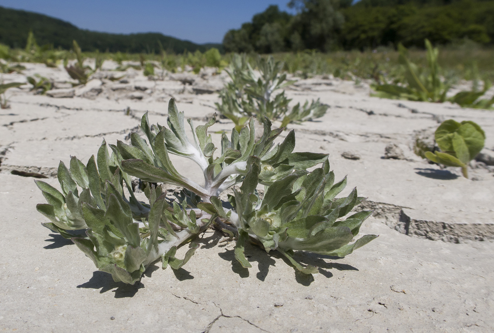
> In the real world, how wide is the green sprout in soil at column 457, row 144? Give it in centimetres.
approximately 3.8 cm
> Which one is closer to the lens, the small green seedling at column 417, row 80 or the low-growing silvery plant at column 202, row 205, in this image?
the low-growing silvery plant
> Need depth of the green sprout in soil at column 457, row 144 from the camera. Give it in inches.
approximately 11.2 in
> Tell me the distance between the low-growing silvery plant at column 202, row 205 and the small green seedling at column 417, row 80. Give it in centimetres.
approximately 45.5 cm
